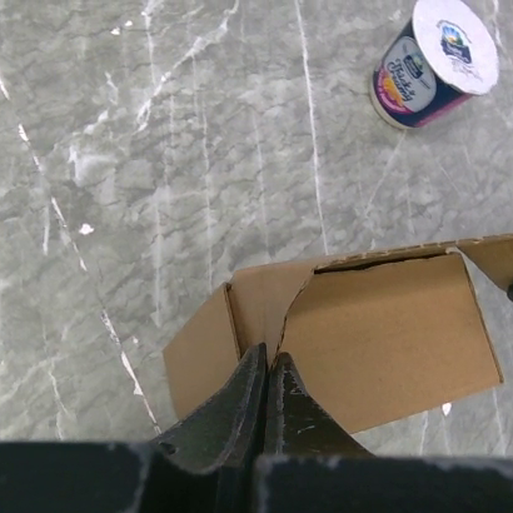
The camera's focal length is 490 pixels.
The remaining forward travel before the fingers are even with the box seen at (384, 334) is 23 mm.
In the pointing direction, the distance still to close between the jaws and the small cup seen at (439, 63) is 224 mm.
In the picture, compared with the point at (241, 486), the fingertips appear higher.
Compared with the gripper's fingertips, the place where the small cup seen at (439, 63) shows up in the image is higher.
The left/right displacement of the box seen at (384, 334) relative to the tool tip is 39 mm to the right.
